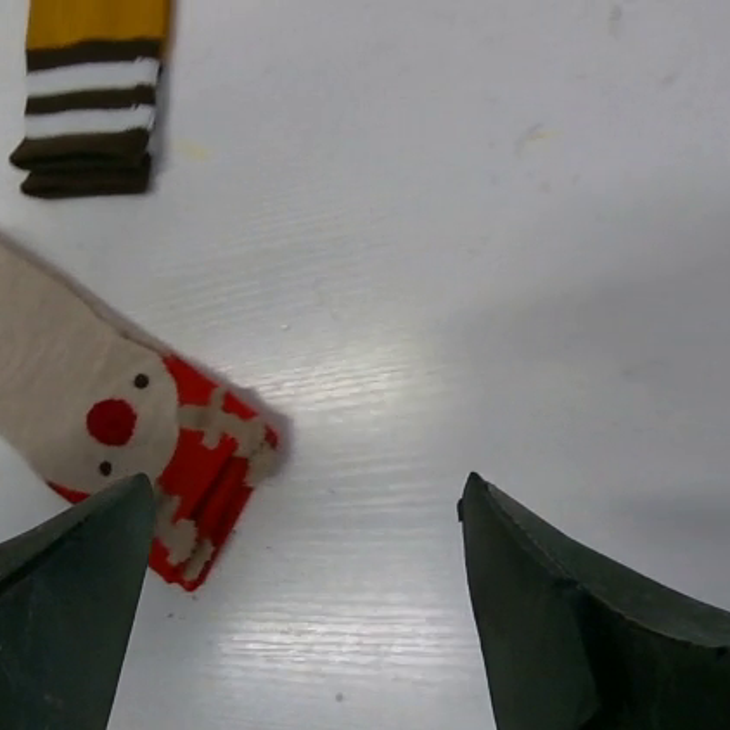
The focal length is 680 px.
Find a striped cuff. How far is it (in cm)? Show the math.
Position in the image: (94, 87)
Edge pixels: (85, 42), (85, 194)
Apparent span = 194 − 42 = 152 px
Real span ≈ 6.9 cm
Depth = focal length × real span / apparent span = 680 × 6.9 / 152 = 30.9 cm
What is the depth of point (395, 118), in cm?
26.3
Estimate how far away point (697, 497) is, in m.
0.221
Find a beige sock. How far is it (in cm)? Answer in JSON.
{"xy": [97, 407], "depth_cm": 29.2}
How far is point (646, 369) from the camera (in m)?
0.228
